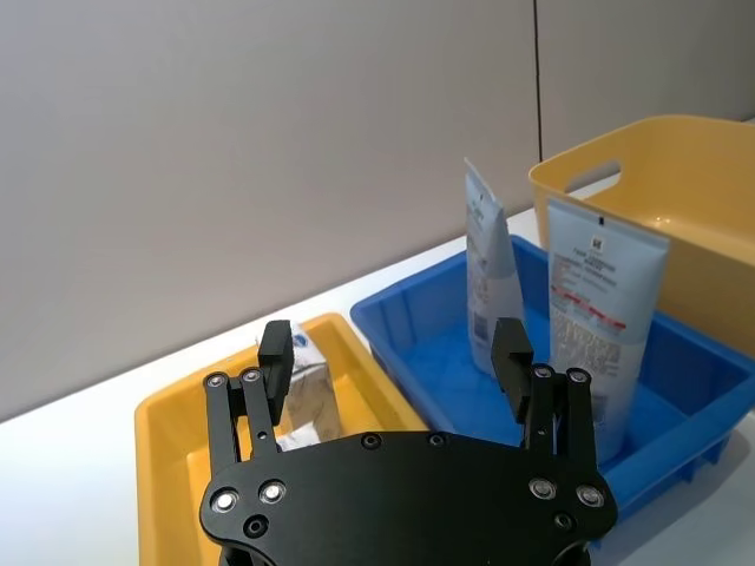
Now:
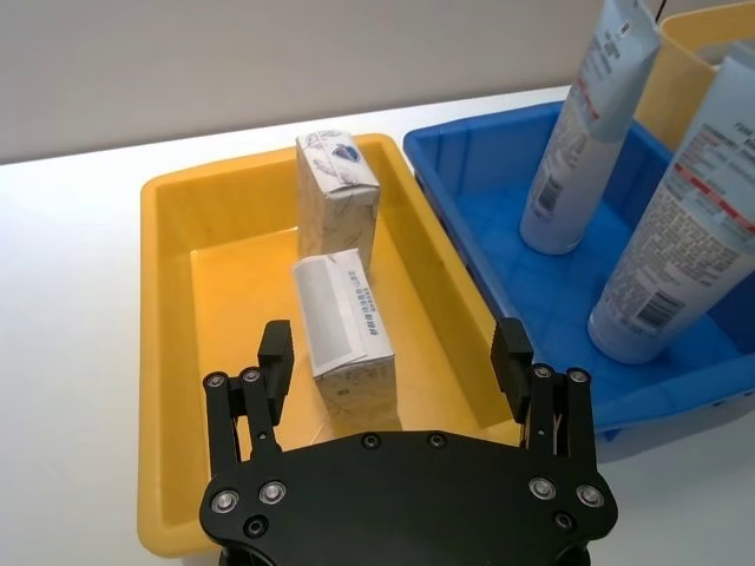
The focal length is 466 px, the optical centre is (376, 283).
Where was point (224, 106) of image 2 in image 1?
[201, 319]
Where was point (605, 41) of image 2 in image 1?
[474, 207]
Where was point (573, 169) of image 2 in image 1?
[487, 303]
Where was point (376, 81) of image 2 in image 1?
[325, 266]
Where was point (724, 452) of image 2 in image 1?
[714, 528]
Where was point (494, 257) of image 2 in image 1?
[457, 392]
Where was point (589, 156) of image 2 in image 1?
[494, 291]
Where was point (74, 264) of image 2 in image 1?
[80, 496]
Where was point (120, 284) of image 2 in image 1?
[123, 505]
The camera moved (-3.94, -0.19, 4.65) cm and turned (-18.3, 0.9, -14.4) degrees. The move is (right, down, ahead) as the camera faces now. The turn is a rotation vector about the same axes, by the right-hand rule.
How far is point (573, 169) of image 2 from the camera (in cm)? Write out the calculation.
In image 1: (487, 303)
Lens distortion: small
Without the rotation = (487, 303) rotated by (18.3, -0.9, 14.4) degrees = (493, 180)
Parallax in x = 493 − 573 = -80 px
Pixels from centre = 493 − 376 = 117 px
Depth = (focal length × move right − pixels from centre × move ahead) / parallax = (466 × (-3.94) − 117 × 4.65) / (-80) = (-1836.04 − 544.05) / (-80) = -2380.09 / (-80) = 29.8 cm
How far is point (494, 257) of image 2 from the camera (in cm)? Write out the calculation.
In image 1: (457, 392)
Lens distortion: small
Without the rotation = (457, 392) rotated by (18.3, -0.9, 14.4) degrees = (437, 258)
Parallax in x = 437 − 494 = -57 px
Pixels from centre = 437 − 376 = 61 px
Depth = (focal length × move right − pixels from centre × move ahead) / parallax = (466 × (-3.94) − 61 × 4.65) / (-57) = (-1836.04 − 283.65) / (-57) = -2119.69 / (-57) = 37.2 cm
